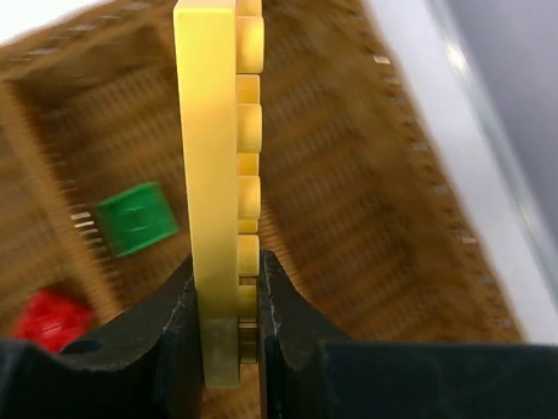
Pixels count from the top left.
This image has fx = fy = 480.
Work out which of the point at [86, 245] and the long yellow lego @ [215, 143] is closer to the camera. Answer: long yellow lego @ [215, 143]
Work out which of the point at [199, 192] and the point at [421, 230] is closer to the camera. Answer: point at [199, 192]
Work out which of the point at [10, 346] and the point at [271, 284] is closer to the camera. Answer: point at [10, 346]
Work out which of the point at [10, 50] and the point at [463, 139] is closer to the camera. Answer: point at [10, 50]
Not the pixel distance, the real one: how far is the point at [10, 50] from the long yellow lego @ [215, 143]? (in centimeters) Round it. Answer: 18
